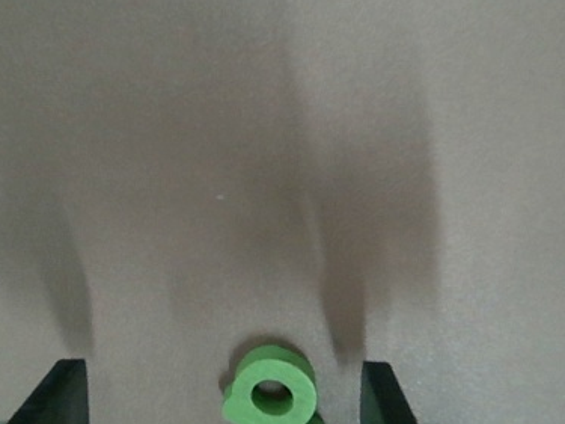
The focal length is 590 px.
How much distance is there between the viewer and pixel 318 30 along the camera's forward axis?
0.149m

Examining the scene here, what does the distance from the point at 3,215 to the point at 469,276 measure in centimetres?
13.0

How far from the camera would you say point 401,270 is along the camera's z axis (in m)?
0.163

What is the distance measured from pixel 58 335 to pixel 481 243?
12.2 centimetres

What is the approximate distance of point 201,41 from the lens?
14.9cm

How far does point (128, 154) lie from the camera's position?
6.15 inches

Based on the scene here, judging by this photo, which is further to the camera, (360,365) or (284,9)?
(360,365)

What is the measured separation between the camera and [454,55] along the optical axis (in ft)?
0.492

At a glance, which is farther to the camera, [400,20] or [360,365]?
[360,365]

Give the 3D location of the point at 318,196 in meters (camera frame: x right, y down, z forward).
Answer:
(0.010, -0.004, 0.159)

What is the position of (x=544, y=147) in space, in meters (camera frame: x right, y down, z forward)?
(0.069, -0.017, 0.155)

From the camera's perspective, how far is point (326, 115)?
0.154m

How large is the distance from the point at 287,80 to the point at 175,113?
3.1 centimetres

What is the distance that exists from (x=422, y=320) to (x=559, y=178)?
53mm

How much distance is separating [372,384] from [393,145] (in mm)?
61

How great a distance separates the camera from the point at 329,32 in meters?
0.149

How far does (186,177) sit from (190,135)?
12 mm

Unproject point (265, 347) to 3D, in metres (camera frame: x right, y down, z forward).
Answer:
(-0.005, 0.038, 0.168)

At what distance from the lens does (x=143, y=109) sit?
153 millimetres

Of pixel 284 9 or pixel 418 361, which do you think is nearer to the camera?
pixel 284 9

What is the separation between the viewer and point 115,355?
169 mm
